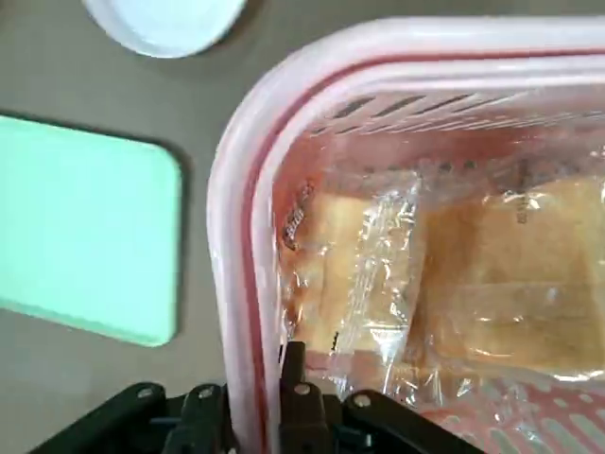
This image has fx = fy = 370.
what depth is point [108, 250] at
Give it in cm. Digits only.
46.3
Say how much deeper point [21, 339] sits than point [94, 18]. Give it in cm. Digits only.
15.6
please estimate depth for point [230, 285]
Give it in cm. Digits only.
9.1
Which is closer: point [283, 51], point [86, 145]?
point [283, 51]
